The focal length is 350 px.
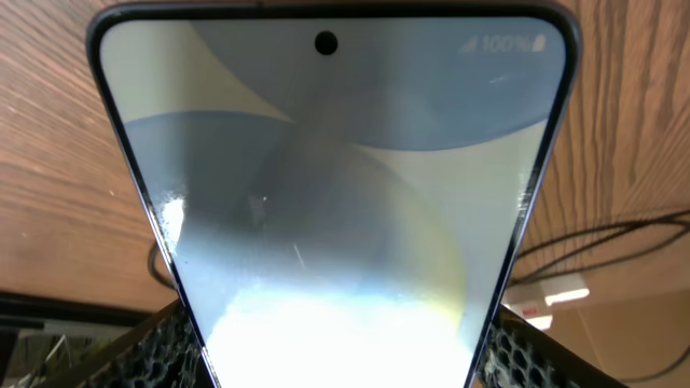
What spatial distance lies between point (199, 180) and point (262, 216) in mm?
13

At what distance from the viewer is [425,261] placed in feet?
0.241

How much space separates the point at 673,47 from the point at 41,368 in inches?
61.83

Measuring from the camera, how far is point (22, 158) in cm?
15.5

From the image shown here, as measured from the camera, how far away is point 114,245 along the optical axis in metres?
0.241

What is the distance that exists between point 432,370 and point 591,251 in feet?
1.299

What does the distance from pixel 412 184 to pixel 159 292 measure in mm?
353

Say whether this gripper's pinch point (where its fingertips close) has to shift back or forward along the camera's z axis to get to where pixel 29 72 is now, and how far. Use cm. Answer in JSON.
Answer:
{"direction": "forward", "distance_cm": 2.3}

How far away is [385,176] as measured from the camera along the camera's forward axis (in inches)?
2.52

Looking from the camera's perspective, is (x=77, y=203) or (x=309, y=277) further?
(x=77, y=203)

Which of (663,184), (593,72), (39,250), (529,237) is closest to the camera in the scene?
(593,72)

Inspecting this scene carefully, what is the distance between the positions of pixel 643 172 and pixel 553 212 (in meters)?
0.063

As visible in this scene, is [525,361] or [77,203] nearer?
[525,361]

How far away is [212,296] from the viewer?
0.264ft

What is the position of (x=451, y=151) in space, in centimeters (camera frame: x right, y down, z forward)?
(1.8, -0.8, 6.1)

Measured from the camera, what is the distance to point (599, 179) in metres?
0.237

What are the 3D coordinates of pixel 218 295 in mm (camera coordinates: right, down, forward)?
(-29, 23, 80)

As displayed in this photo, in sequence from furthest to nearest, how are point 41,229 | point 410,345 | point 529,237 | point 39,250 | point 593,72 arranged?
point 529,237 → point 39,250 → point 41,229 → point 593,72 → point 410,345

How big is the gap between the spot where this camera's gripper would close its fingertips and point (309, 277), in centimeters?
2.5

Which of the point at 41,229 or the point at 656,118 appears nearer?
the point at 656,118

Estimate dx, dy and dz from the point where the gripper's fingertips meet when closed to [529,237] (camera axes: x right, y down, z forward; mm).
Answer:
(172, 6, 229)

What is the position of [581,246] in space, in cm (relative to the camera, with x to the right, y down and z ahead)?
(25.0, 5.5, 36.8)

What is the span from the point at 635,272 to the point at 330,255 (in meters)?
0.628

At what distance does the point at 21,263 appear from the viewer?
0.823ft

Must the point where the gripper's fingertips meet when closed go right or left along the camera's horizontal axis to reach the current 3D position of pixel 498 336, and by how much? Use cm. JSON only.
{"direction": "right", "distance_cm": 3.8}

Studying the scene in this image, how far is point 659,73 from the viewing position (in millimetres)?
154

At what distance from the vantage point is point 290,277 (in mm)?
77
